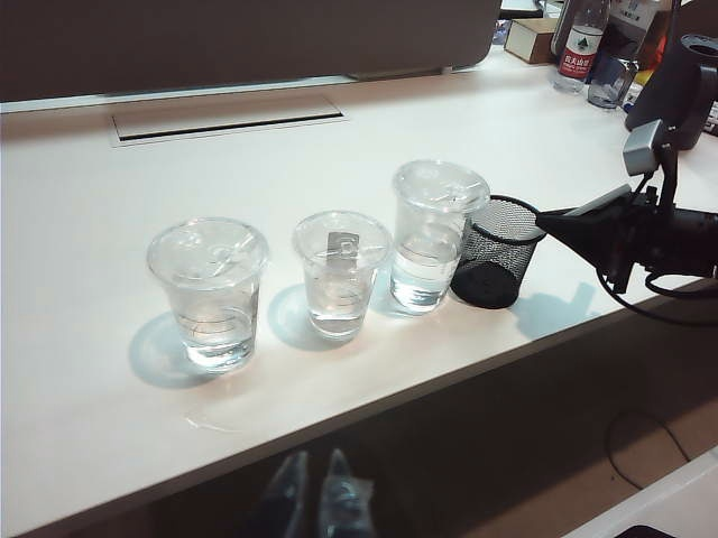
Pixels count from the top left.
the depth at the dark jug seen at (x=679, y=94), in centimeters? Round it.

about 90cm

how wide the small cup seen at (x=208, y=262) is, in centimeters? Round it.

about 8cm

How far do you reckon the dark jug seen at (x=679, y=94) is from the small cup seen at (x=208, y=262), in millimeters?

about 891mm

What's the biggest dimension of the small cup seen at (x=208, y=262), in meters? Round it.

about 0.14m

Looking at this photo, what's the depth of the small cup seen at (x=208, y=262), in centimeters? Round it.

about 42cm

